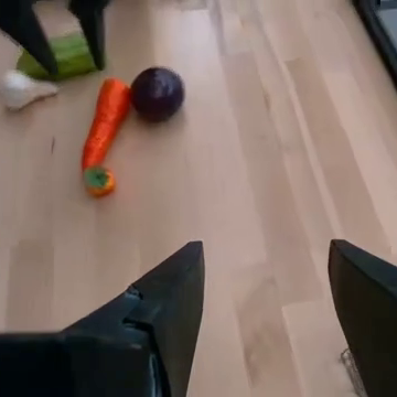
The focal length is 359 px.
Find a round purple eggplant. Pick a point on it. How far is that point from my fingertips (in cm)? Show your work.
Where the fingertips would meet: at (262, 260), depth ~ 10.9 cm
Round purple eggplant: at (158, 93), depth ~ 44.3 cm
Forward = object depth - fingertip depth = 44.3 - 10.9 = 33.4 cm
Right of the fingertips ~ -9.7 cm
Down from the fingertips ~ -15.0 cm
Total distance = sqrt(forward**2 + right**2 + down**2) = sqrt(33.4**2 + (-9.7)**2 + (-15.0)**2) = 37.9 cm
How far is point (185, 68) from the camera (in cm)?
52.5
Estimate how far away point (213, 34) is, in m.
0.559
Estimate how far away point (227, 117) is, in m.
0.488
